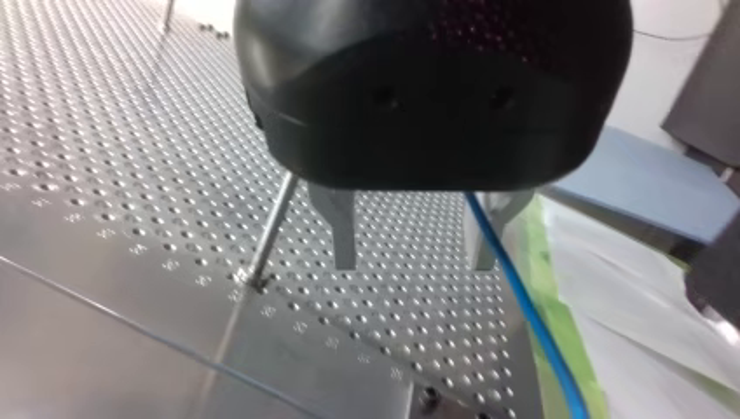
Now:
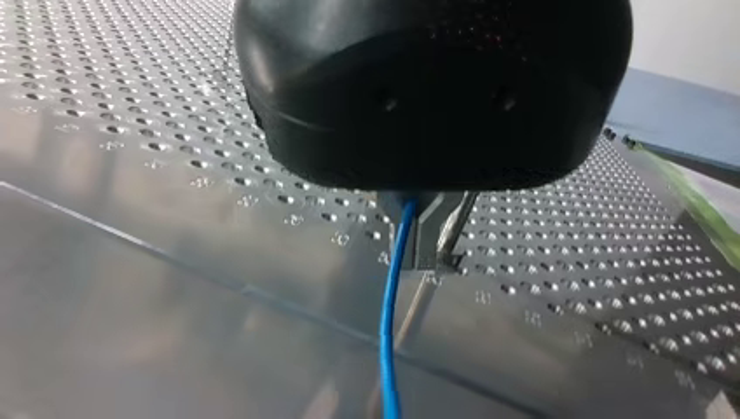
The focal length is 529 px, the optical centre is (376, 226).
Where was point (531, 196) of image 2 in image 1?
[366, 230]
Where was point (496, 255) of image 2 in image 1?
[301, 280]
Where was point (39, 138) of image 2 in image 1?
out of view
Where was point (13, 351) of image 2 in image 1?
out of view
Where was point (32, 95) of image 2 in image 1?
out of view
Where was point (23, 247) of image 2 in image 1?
out of view
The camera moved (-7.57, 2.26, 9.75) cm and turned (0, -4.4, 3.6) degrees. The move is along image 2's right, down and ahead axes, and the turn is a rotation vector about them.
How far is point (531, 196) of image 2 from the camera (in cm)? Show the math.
Same point in image 1: (366, 230)
Lens distortion: small
Corrected for the turn = (366, 230) rotated by (0, 4.4, -3.6) degrees = (407, 229)
Parallax in x = 407 - 531 = -124 px
Pixels from centre = 407 - 376 = 31 px
Depth = (focal length × move right - pixels from centre × move ahead) / parallax = (529 × (-7.57) - 31 × 9.75) / (-124) = (-4004.53 - 302.25) / (-124) = -4306.78 / (-124) = 34.7 cm
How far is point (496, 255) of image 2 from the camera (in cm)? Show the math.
Same point in image 1: (301, 280)
Lens distortion: small
Corrected for the turn = (301, 280) rotated by (0, 4.4, -3.6) degrees = (346, 283)
Parallax in x = 346 - 496 = -150 px
Pixels from centre = 346 - 376 = -30 px
Depth = (focal length × move right - pixels from centre × move ahead) / parallax = (529 × (-7.57) - (-30) × 9.75) / (-150) = (-4004.53 - (-292.5)) / (-150) = -3712.03 / (-150) = 24.7 cm
